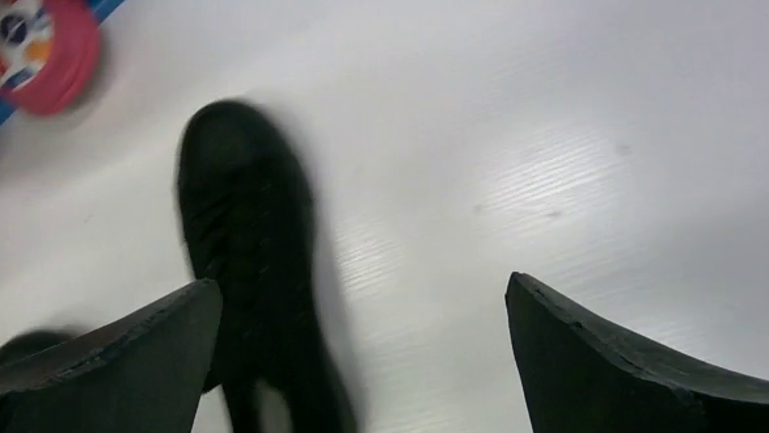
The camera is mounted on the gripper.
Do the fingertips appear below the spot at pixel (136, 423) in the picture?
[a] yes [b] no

b

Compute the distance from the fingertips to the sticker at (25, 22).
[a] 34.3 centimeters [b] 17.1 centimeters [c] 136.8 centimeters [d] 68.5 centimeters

a

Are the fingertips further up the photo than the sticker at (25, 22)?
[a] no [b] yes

a

